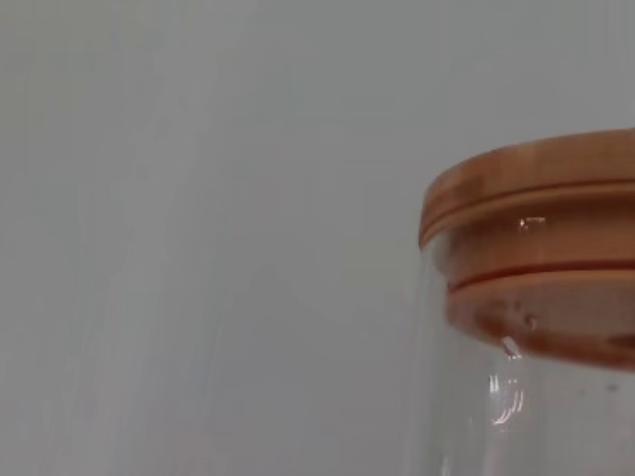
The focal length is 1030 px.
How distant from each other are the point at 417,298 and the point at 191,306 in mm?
96

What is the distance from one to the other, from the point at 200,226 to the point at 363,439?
0.11m

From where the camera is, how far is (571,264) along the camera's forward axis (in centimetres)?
26.0

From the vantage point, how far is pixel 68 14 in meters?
0.46

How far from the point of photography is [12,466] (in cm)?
42.9

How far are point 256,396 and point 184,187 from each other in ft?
0.31

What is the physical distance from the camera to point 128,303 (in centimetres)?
43.8

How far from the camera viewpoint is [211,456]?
0.42 metres

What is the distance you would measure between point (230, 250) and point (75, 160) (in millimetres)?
78

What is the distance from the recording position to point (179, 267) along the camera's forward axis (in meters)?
0.44

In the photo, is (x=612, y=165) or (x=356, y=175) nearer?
(x=612, y=165)

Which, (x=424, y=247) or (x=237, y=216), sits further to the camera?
(x=237, y=216)

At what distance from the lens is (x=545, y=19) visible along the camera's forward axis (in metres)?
0.46

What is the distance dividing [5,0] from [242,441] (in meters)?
0.22

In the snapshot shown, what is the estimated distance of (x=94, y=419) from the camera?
0.43 m

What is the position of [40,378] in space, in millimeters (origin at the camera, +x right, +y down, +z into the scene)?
(-116, 59, 435)

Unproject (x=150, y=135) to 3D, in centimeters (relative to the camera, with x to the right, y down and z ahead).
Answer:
(-7.2, -4.4, 45.0)

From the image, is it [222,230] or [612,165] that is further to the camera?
[222,230]

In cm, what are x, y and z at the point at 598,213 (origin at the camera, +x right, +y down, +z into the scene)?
(6.9, -0.6, 25.3)

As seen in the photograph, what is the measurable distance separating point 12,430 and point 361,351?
0.486 feet

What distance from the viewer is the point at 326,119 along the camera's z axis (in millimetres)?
448
